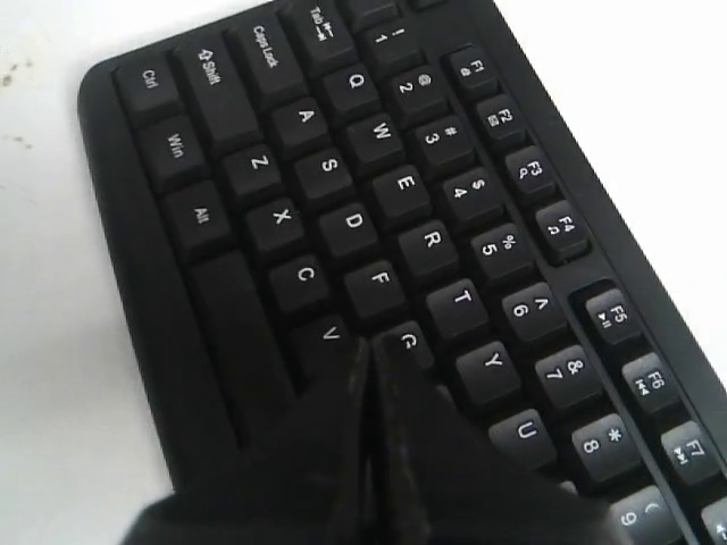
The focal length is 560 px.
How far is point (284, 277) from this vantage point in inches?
6.29

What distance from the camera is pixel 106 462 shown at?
16.4 cm

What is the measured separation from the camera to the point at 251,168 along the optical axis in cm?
16.9

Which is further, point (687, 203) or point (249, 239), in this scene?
point (687, 203)

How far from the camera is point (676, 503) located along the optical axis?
143mm

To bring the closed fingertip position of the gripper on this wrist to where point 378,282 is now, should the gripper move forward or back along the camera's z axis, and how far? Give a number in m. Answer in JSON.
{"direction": "forward", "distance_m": 0.039}

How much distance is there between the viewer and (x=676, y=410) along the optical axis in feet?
0.491

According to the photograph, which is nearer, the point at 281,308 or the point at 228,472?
the point at 228,472

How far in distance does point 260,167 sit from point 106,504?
107 mm

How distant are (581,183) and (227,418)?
4.85 inches

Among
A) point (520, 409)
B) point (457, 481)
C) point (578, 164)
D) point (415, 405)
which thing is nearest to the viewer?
point (457, 481)

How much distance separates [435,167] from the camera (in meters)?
0.170

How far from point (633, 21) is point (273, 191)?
5.90 inches

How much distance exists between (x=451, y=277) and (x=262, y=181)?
6.3 cm

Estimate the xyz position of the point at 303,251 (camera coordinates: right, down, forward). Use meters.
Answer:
(-0.017, 0.001, 0.164)

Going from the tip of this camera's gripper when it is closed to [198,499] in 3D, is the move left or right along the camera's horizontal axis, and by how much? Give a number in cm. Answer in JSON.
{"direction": "left", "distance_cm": 1.8}

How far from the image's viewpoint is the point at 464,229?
16.6cm

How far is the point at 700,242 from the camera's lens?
187 mm

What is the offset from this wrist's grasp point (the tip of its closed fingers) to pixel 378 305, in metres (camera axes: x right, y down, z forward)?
(0.003, -0.018, 0.037)

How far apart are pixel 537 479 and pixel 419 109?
0.429 feet

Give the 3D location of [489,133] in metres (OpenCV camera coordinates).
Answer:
(0.039, -0.036, 0.172)

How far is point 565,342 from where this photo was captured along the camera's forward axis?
6.15 inches

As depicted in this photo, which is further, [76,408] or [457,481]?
[76,408]

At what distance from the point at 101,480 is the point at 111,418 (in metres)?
0.017

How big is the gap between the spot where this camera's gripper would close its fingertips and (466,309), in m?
0.049

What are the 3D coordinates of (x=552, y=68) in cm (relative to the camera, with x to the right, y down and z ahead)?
(6.9, -6.5, 20.3)

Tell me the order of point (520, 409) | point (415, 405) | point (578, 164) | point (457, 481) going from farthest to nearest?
point (578, 164) > point (520, 409) > point (415, 405) > point (457, 481)
